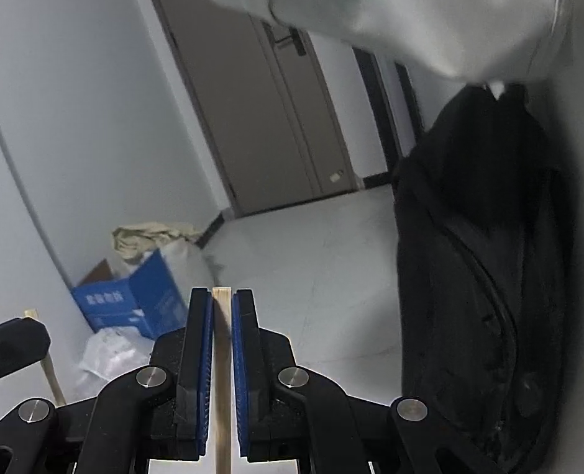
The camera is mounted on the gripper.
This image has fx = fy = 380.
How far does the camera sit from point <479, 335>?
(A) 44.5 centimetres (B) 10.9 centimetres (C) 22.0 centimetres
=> C
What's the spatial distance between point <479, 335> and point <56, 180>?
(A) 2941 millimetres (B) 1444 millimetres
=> B
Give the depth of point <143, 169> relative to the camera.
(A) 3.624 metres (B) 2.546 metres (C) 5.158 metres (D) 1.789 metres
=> D
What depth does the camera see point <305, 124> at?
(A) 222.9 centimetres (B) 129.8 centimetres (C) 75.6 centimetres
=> A
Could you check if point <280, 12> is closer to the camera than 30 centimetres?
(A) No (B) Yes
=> B
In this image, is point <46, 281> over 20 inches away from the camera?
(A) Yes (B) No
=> A
